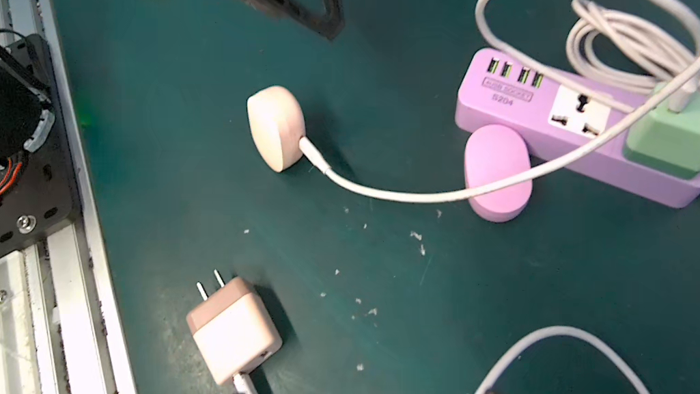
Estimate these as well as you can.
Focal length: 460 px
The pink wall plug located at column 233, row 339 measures 4.5cm across.
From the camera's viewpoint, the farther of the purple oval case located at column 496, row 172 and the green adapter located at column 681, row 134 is the purple oval case.
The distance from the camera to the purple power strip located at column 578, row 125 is 30.3cm.
